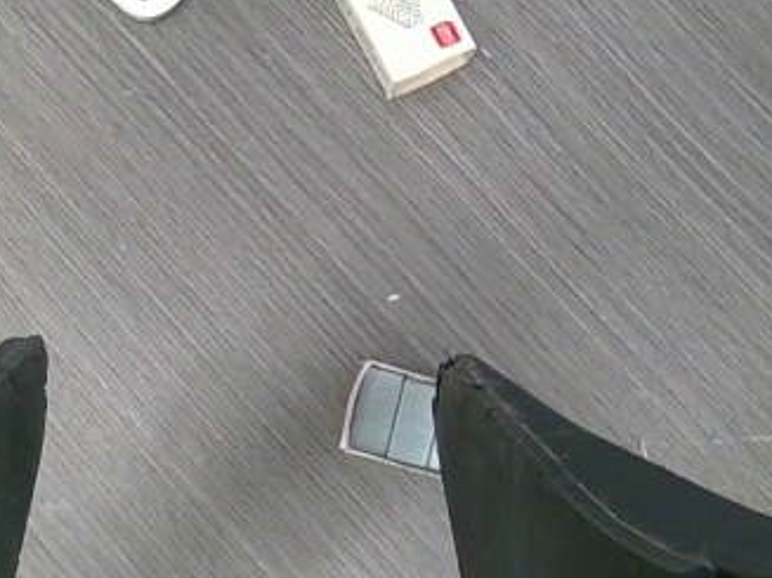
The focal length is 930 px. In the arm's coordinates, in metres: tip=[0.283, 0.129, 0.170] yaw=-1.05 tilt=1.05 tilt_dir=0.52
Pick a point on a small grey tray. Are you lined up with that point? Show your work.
Small grey tray: at (388, 411)
Spot straight below the gripper: (240, 396)
Error right in the picture ≈ 0.046 m
Error up in the picture ≈ -0.004 m
Picture right, in the arm's axes = (cos(yaw), sin(yaw)) = (cos(-1.05), sin(-1.05)) = (0.498, -0.867)
Picture up, in the arm's axes = (-sin(yaw), cos(yaw)) = (0.867, 0.498)
Move = error right · picture right + error up · picture up = 0.046 · (0.498, -0.867) + (-0.004) · (0.867, 0.498) = (0.019, -0.042) m
New position = tip + move = (0.283, 0.129) + (0.019, -0.042) = (0.302, 0.087) m
Length of the move = √(0.019² + (-0.042)²) = 0.046 m
Lined up (within 0.02 m)? 0.046 ≥ 0.02, so no
